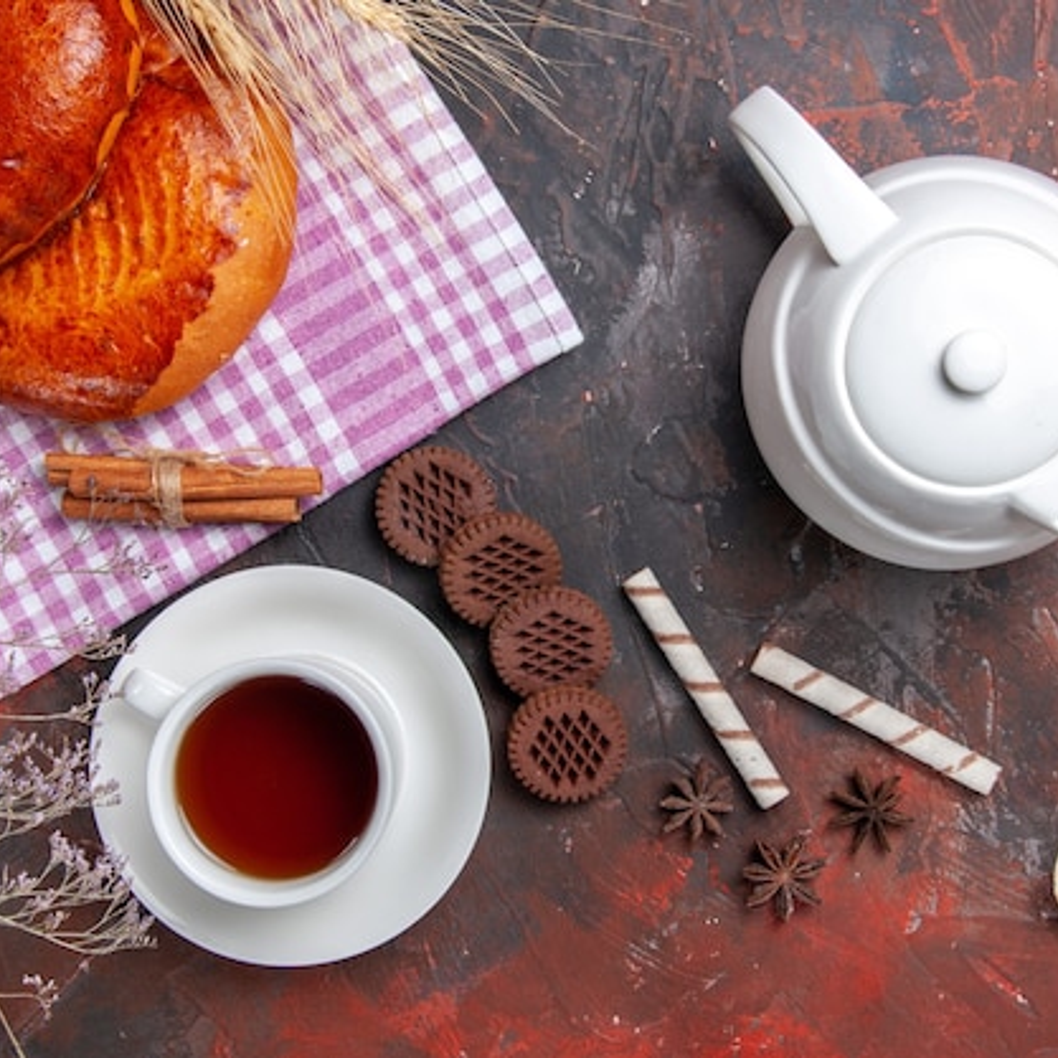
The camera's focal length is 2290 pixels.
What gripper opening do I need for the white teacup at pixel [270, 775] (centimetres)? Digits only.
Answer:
8.8
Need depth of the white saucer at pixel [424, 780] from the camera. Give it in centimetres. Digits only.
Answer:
83.7
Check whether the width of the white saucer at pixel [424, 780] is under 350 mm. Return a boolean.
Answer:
True
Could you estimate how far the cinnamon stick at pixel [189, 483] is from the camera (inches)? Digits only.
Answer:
32.8
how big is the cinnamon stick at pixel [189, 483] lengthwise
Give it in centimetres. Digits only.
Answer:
10.1
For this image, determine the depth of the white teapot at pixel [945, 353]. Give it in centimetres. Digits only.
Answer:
73.8
